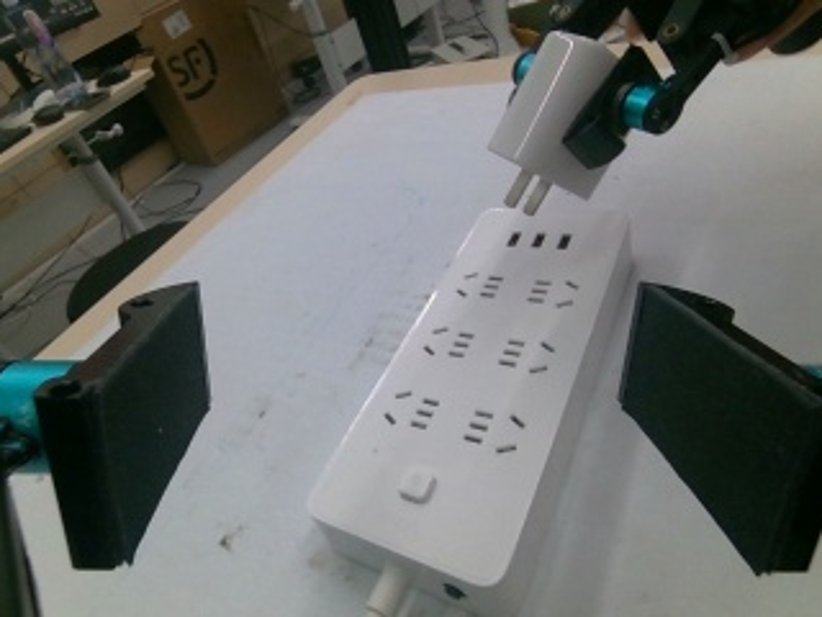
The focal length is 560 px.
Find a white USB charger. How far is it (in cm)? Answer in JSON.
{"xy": [545, 109], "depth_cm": 20.4}
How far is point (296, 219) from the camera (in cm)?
48.5
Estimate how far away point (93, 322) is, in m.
0.481
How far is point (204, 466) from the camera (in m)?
0.306
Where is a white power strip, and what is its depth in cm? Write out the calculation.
Position in the image: (473, 397)
Endpoints: (383, 373), (578, 438)
Apparent span = sqrt((578 - 383)^2 + (438 - 373)^2) = 206 px
Real span: about 9.1 cm
Distance from the camera = focal length * real span / apparent span = 560 * 9.1 / 206 = 24.7 cm
